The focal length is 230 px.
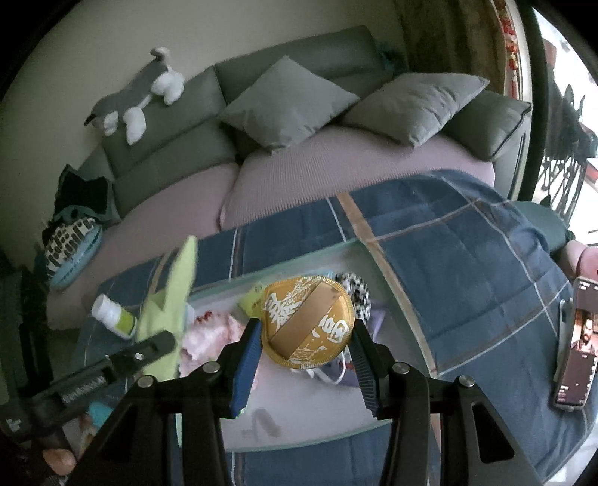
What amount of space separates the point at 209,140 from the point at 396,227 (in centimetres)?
88.4

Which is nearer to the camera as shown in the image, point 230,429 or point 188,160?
point 230,429

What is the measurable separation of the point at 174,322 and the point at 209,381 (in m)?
0.12

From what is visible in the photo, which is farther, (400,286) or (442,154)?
(442,154)

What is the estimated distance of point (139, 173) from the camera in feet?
2.85

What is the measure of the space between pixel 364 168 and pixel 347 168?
4.1 centimetres

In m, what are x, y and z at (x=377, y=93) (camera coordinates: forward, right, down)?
(0.576, 0.247, -0.563)

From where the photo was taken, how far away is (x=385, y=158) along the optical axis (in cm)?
49.8

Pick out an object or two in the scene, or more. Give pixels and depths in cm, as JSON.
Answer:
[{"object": "gold round pouch", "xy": [307, 323], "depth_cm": 10.8}, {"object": "pale tray", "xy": [336, 423], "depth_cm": 19.2}]

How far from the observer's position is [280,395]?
8.93 inches

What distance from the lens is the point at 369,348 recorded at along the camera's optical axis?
90 millimetres

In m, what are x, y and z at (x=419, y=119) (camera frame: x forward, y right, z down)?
(0.434, 0.290, -0.357)

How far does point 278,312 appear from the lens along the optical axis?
0.371 ft

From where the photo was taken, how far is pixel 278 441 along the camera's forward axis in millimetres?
191

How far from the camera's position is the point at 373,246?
327 millimetres

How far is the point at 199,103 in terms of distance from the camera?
0.79 meters

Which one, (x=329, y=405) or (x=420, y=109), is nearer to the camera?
(x=329, y=405)

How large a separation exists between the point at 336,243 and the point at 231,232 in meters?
0.23
